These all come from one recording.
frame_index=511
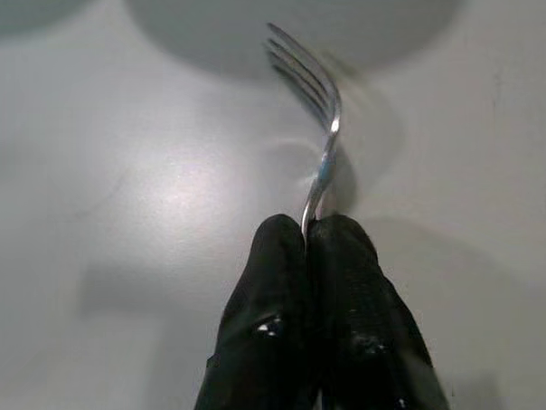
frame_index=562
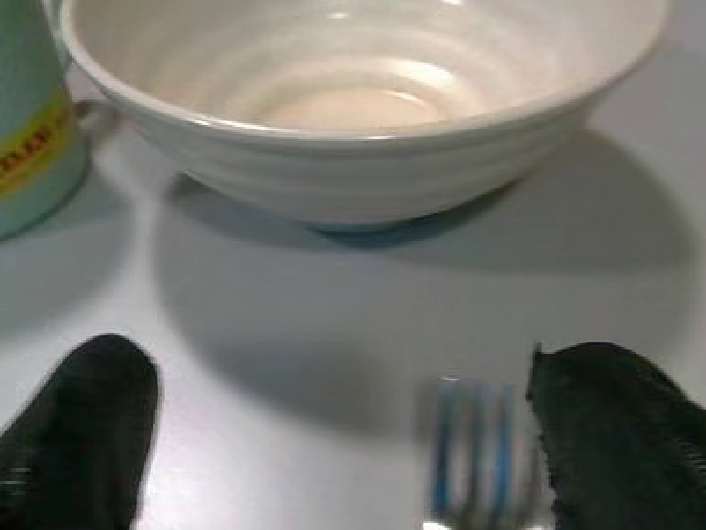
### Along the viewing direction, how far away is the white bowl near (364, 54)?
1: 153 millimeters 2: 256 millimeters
2

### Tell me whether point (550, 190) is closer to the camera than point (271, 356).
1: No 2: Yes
1

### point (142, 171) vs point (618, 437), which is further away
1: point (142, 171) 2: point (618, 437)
1

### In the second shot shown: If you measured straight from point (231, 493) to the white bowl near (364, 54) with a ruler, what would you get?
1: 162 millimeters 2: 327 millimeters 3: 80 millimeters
1

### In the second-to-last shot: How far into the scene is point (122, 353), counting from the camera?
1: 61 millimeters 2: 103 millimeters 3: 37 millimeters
2

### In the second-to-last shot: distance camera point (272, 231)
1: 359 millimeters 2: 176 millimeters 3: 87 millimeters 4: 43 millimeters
3

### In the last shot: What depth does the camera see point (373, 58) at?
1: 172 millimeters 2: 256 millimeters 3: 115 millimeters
2

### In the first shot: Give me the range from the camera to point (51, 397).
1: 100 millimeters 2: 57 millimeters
1

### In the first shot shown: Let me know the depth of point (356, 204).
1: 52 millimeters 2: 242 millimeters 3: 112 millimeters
3

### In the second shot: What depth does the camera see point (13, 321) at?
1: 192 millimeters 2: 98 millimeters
1

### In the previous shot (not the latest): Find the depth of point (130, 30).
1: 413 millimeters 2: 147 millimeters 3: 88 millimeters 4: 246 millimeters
2

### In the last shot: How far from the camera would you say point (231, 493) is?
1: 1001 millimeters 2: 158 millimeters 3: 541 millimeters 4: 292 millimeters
2

